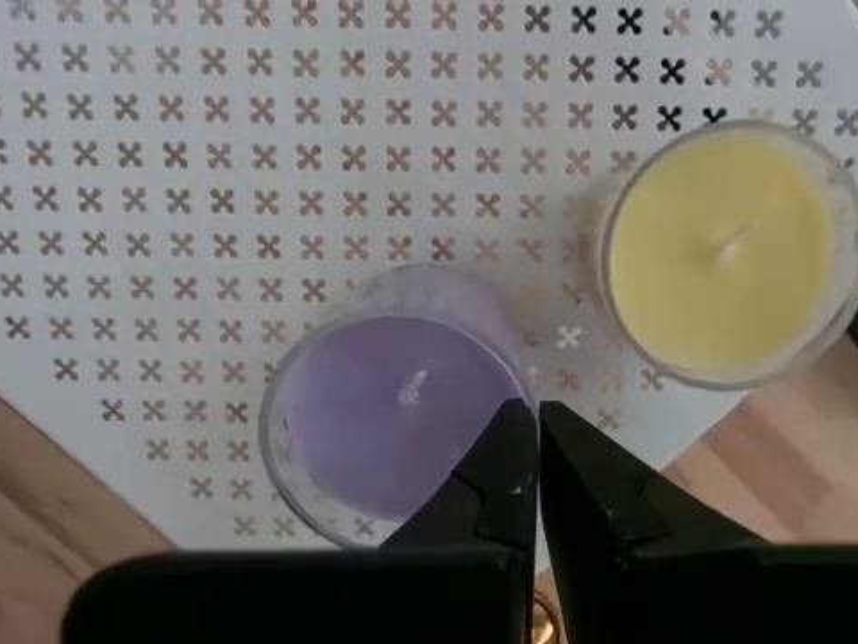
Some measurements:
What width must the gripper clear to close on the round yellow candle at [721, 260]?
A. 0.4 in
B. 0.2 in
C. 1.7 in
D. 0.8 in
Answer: C
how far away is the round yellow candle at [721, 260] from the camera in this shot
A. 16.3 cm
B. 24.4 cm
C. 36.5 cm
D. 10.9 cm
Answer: D
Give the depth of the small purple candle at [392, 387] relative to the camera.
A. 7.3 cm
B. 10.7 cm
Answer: B
